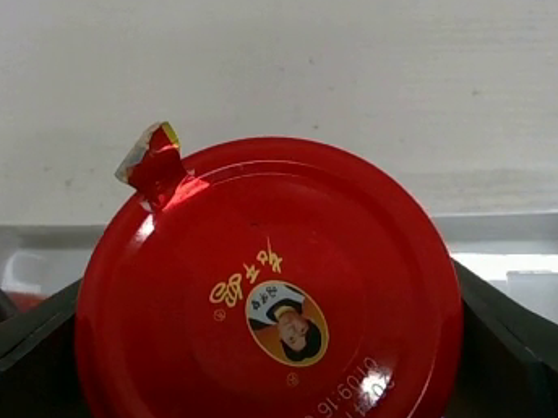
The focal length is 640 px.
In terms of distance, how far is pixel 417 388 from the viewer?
0.095 metres

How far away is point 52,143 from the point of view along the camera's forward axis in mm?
314

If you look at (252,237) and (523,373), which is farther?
(252,237)

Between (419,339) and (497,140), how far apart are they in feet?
0.656

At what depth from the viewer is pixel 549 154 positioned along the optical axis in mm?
271

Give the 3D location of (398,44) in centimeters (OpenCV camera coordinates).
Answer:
(5.5, -7.7, 29.3)

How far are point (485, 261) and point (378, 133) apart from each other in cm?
7.3

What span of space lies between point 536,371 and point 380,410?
25 mm

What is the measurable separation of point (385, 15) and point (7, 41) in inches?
7.61

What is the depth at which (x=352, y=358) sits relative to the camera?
0.315ft

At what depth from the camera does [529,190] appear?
0.269m

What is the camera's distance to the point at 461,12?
0.290 metres

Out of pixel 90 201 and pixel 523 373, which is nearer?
pixel 523 373

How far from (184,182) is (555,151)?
8.43 inches

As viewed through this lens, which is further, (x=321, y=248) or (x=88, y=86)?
(x=88, y=86)

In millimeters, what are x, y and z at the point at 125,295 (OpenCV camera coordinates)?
(-24, 13, 101)

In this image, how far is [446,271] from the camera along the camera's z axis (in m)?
0.102

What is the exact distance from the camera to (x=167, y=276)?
101 mm

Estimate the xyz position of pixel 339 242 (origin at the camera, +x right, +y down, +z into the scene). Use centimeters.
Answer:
(1.0, 0.5, 10.1)

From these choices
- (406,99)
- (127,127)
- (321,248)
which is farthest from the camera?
(127,127)

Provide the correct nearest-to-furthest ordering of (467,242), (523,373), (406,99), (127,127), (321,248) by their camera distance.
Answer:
(523,373)
(321,248)
(467,242)
(406,99)
(127,127)

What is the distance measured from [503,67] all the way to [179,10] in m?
0.159

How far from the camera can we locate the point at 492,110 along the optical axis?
0.915 ft
